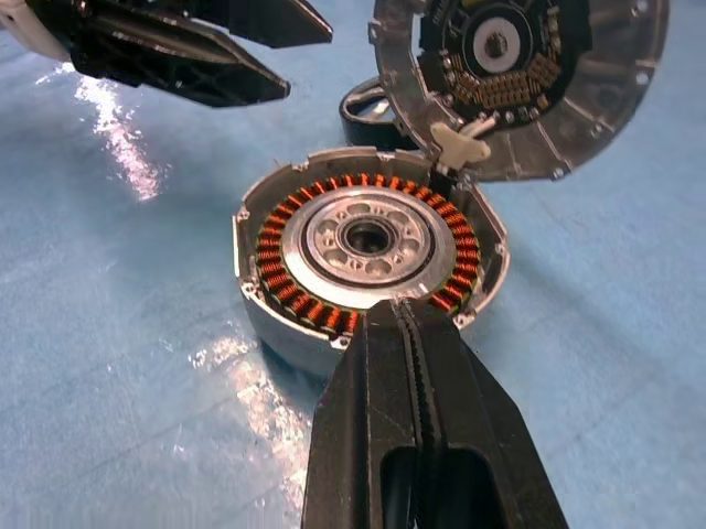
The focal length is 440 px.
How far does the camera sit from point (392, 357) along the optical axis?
75mm

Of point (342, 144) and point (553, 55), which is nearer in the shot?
point (553, 55)

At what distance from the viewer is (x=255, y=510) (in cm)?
12.7

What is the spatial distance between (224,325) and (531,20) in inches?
5.88

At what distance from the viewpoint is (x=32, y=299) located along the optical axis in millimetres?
176

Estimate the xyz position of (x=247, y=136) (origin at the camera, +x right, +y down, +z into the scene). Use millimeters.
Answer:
(-59, -75, 254)

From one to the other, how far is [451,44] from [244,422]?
0.490ft

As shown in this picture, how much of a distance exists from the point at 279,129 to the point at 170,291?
0.13 metres

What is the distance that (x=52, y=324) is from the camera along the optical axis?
168 millimetres

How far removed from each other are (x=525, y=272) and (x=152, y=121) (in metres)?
0.23

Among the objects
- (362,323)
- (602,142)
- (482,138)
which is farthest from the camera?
(482,138)

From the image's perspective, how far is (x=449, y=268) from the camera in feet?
0.49

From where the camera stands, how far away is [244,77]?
6.16 inches

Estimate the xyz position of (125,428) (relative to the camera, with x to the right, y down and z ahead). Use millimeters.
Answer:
(-74, 55, 143)

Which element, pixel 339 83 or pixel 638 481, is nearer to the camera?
pixel 638 481

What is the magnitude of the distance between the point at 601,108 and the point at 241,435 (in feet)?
0.50

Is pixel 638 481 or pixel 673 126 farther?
pixel 673 126

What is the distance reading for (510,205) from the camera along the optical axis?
21.5 cm

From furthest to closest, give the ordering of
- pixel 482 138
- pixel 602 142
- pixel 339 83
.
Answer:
pixel 339 83 > pixel 482 138 > pixel 602 142

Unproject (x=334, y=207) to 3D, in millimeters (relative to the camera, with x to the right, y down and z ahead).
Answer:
(-5, -22, 169)

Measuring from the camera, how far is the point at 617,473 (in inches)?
5.27

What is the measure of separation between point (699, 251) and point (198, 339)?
0.726ft

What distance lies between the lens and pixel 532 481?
0.06 meters
